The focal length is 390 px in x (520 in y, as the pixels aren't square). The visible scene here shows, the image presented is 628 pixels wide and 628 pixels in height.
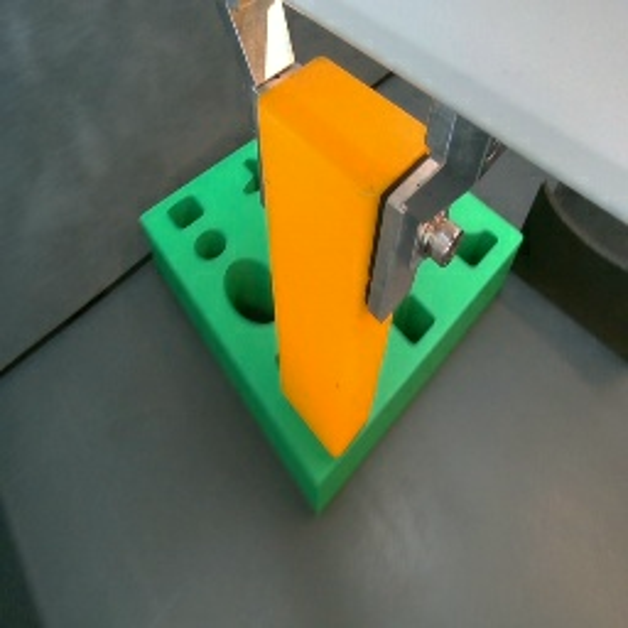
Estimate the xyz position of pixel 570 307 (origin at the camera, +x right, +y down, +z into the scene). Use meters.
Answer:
(0.232, -0.006, 0.334)

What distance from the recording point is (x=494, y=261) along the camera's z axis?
0.990 feet

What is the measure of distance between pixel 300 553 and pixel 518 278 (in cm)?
27.0

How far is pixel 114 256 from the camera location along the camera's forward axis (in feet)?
1.161

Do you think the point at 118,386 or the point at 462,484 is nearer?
the point at 462,484

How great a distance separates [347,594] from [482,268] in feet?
0.667

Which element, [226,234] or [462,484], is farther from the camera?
[226,234]

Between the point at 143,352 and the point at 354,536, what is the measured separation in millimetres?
204

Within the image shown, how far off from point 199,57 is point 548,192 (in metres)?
0.329

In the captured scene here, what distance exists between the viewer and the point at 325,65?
13.7 cm

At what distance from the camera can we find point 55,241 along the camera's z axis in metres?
0.320

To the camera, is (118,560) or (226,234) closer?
(118,560)

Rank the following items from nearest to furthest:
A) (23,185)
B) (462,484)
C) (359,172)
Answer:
1. (359,172)
2. (462,484)
3. (23,185)

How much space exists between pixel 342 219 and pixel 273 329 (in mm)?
156

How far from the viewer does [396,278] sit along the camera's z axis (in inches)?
5.00

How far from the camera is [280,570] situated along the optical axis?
248 millimetres

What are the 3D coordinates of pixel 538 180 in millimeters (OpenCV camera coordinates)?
(256, -113, 420)

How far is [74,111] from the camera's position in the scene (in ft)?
1.025

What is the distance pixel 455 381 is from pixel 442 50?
26.9 centimetres

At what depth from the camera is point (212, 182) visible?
1.147 feet

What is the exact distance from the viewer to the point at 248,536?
0.258 m

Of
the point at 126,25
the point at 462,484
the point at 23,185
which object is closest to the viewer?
the point at 462,484

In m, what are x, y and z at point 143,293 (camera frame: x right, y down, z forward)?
(-0.151, -0.016, 0.356)
